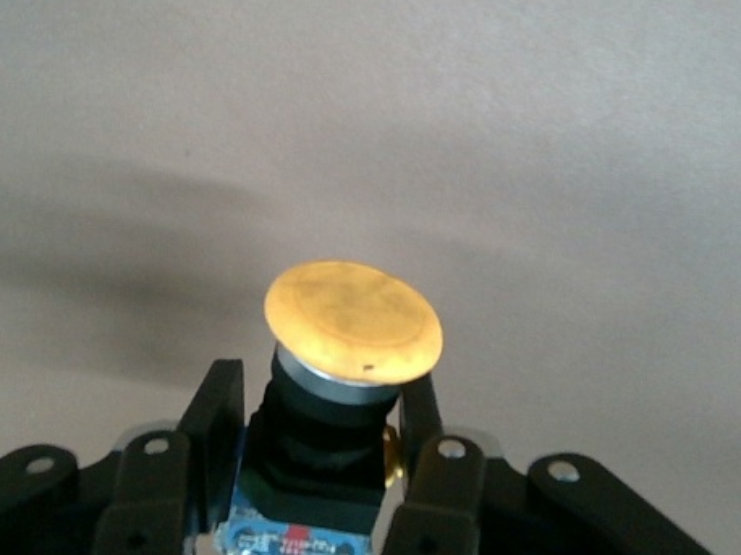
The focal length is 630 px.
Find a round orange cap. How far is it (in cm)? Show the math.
Pixel: (351, 322)
Edge pixels: (268, 294), (441, 352)
Span in pixels = √((441 - 268)² + (352 - 294)²) = 182 px
True span ≈ 3.7 cm
Distance = focal length · true span / span in pixels = 630 · 3.7 / 182 = 12.8 cm
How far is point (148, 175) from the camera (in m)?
0.223
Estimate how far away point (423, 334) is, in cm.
12.7
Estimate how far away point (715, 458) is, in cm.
29.4
